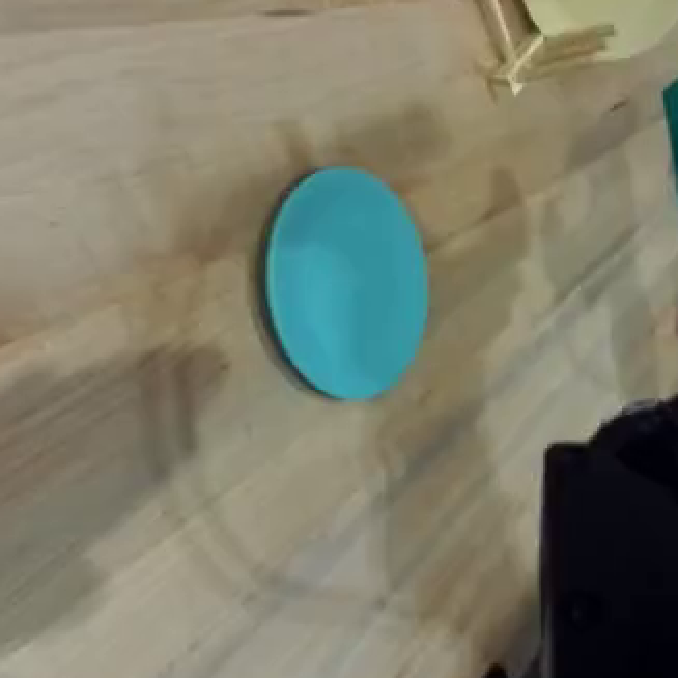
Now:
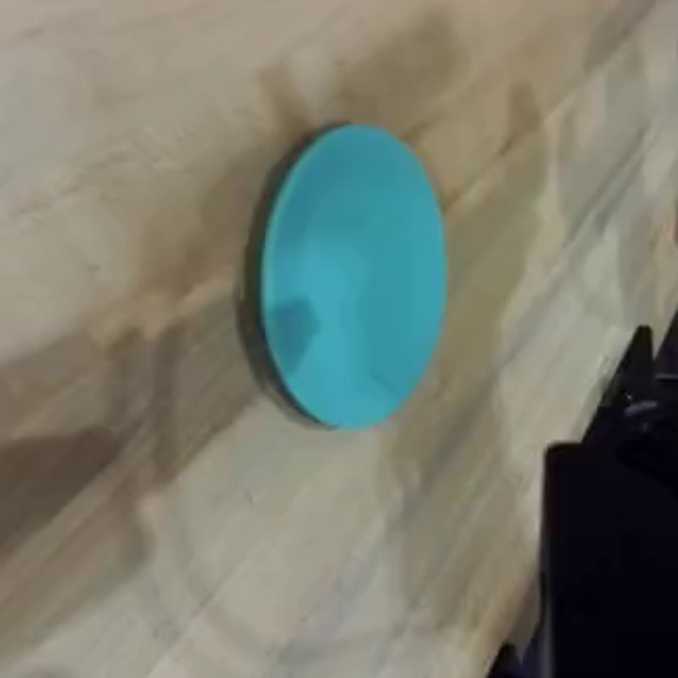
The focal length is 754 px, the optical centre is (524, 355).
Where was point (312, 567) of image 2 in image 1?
[299, 510]
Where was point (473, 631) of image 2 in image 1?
[460, 636]
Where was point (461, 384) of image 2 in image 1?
[445, 400]
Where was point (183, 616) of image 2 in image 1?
[188, 509]
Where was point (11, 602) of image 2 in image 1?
[64, 444]
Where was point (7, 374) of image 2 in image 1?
[81, 282]
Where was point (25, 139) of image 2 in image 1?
[111, 136]
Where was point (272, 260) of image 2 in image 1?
[277, 249]
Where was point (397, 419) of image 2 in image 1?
[382, 410]
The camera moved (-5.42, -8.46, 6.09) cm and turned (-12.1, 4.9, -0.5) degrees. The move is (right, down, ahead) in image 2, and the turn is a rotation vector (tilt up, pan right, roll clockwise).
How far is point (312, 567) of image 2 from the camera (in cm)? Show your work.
Match in image 1: (299, 510)
Lens distortion: small
Corrected for the turn = (299, 510) rotated by (12.1, -4.9, 0.5) degrees = (231, 348)
Parallax in y = 348 − 567 = -219 px
Pixels from centre = 348 − 355 = -7 px
Depth = (focal length × move down − pixels from centre × move ahead) ÷ parallax = (754 × (-8.46) − (-7) × 6.09) ÷ (-219) = (-6378.84 − (-42.63)) ÷ (-219) = -6336.21 ÷ (-219) = 28.9 cm
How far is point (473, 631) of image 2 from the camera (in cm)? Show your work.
Match in image 1: (460, 636)
Lens distortion: small
Corrected for the turn = (460, 636) rotated by (12.1, -4.9, 0.5) degrees = (398, 467)
Parallax in y = 467 − 631 = -164 px
Pixels from centre = 467 − 355 = 112 px
Depth = (focal length × move down − pixels from centre × move ahead) ÷ parallax = (754 × (-8.46) − 112 × 6.09) ÷ (-164) = (-6378.84 − 682.08) ÷ (-164) = -7060.92 ÷ (-164) = 43.1 cm
